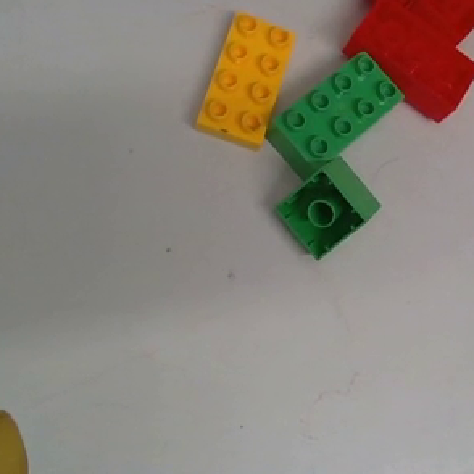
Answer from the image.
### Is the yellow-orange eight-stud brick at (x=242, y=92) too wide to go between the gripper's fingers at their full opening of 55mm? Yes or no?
No.

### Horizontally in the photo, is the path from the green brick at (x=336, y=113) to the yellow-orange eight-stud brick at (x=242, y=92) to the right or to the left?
Left.

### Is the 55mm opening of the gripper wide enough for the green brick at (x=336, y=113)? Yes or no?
Yes.

